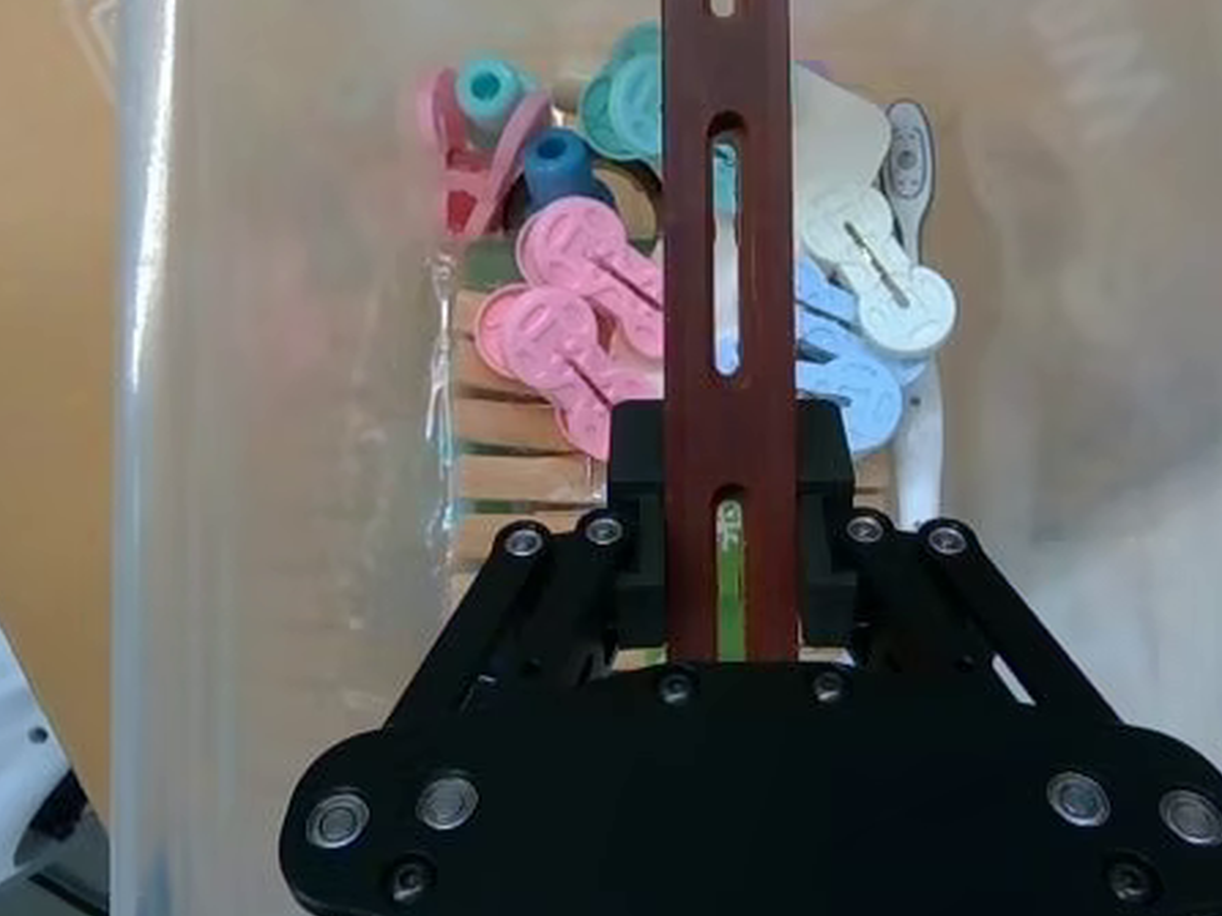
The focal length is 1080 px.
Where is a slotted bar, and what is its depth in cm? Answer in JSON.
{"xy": [725, 64], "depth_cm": 15.7}
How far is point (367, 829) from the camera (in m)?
0.11
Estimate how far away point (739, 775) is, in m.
0.11
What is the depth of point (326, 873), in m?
0.10
